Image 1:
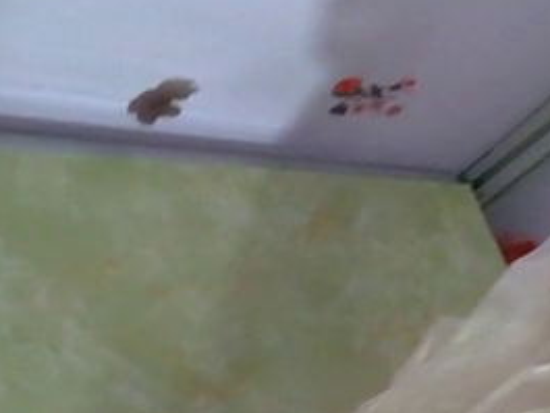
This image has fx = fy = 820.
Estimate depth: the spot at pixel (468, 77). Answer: 55.3 cm.
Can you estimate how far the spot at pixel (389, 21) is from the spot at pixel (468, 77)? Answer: 10.5 cm.
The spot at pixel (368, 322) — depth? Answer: 50.5 cm.
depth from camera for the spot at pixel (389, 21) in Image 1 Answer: 47.5 cm.
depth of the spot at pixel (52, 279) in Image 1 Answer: 40.9 cm.
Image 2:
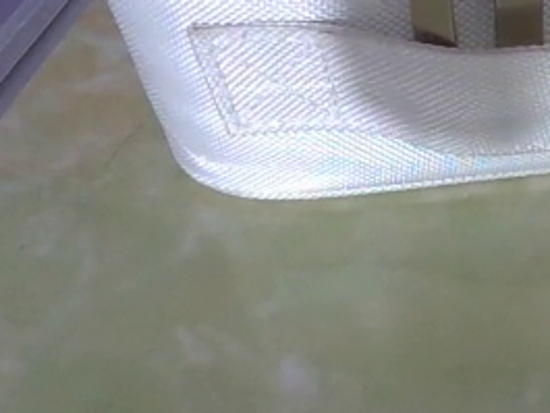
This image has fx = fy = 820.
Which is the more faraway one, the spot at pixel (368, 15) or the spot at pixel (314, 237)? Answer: The spot at pixel (314, 237).
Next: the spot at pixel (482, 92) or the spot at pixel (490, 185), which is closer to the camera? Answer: The spot at pixel (482, 92).
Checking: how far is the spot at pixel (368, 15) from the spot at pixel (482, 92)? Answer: 3.1 cm.
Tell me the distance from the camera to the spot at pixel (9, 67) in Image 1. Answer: 42.4 cm.
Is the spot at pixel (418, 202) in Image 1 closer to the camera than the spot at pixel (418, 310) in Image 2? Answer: No.
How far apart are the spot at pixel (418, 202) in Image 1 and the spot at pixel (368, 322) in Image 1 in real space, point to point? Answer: 13.1 cm.
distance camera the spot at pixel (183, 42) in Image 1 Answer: 44.3 cm.
